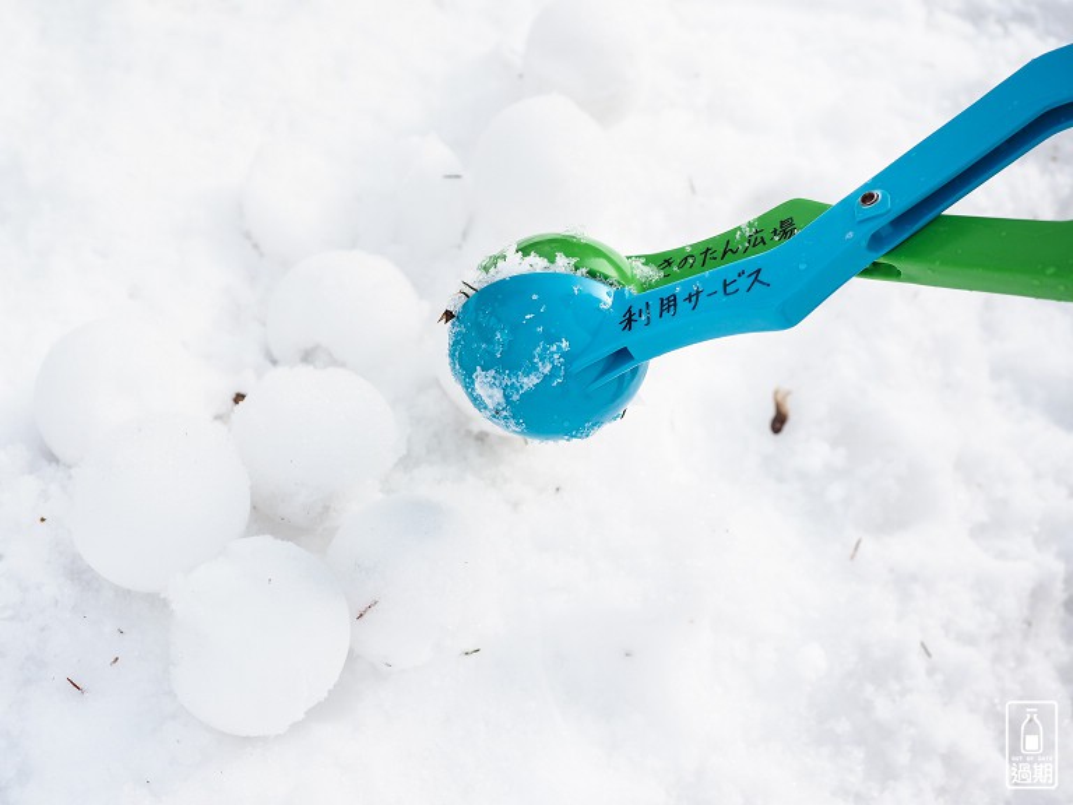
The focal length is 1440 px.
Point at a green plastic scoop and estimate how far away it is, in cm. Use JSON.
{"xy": [910, 262], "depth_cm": 50.0}
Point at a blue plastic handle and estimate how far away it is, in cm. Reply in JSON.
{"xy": [843, 229], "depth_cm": 49.6}
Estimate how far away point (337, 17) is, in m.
0.744
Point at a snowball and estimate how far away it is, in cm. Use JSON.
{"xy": [257, 636], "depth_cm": 52.1}
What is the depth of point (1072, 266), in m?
0.472
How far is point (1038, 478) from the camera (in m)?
0.657
